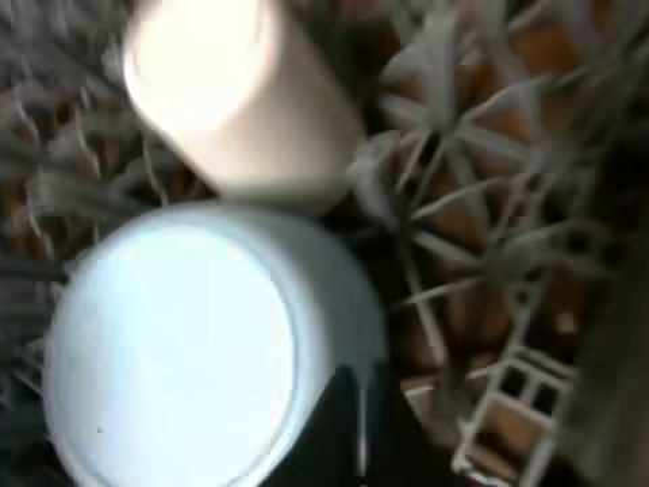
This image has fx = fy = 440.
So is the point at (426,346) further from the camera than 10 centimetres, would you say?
Yes.
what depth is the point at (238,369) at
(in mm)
It's roughly 131 millimetres from the lens.
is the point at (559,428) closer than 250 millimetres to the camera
Yes.
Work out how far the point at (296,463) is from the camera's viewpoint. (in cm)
The camera is 5.8 centimetres from the point at (296,463).
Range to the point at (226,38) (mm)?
The depth is 137 millimetres.
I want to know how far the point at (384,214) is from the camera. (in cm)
Roughly 21.0 centimetres.
